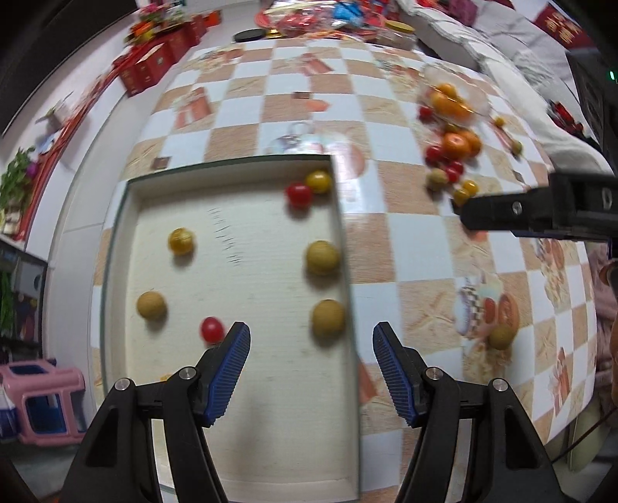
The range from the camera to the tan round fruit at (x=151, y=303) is 16cm.
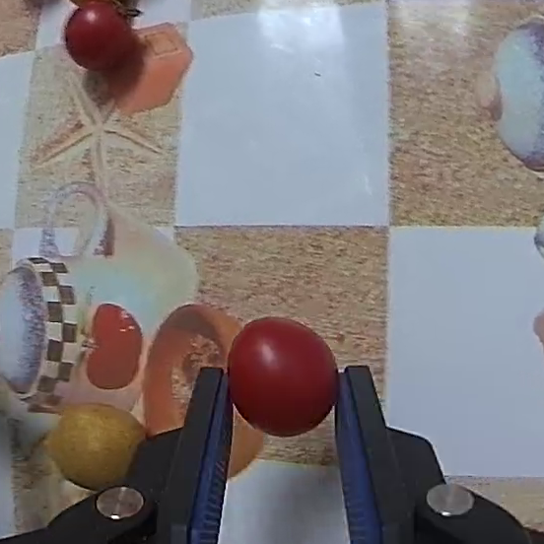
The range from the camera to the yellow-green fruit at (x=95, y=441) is 16cm.
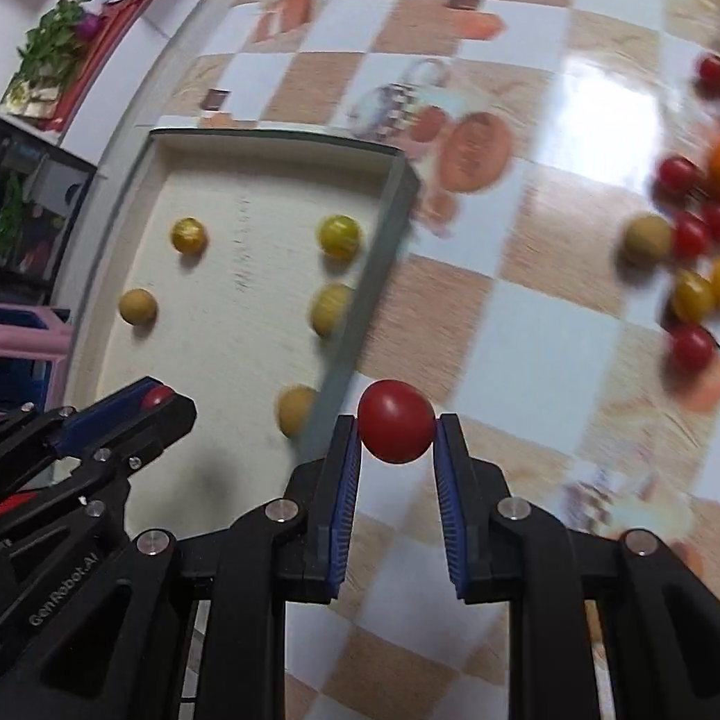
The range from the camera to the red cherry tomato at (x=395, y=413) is 11cm.
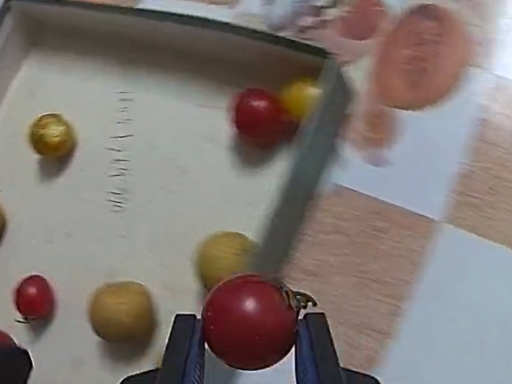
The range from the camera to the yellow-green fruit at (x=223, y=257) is 19cm.
